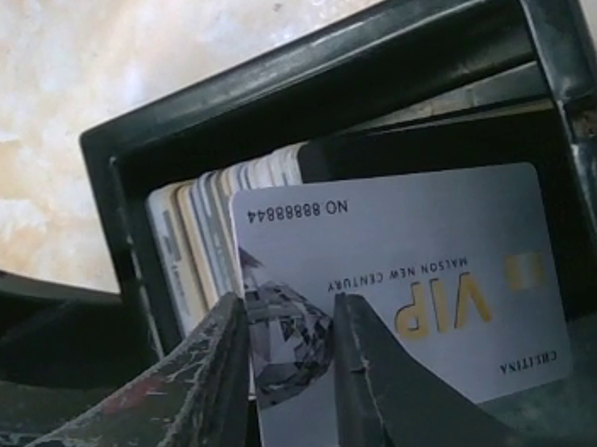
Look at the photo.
Could you estimate how far pixel <592, 393> is from the camera?
A: 14.4 inches B: 1.5 inches C: 6.7 inches D: 3.1 inches
C: 6.7 inches
What's the distance between pixel <206, 11> and pixel <446, 335>?
A: 5.9 inches B: 2.7 inches
A: 5.9 inches
Which is at less depth: pixel <206, 11> or pixel <477, 245>?
A: pixel <477, 245> B: pixel <206, 11>
A: pixel <477, 245>
What margin of depth does pixel <170, 184> have over pixel <446, 335>?
A: 1.0 inches B: 1.5 inches
A: 1.0 inches
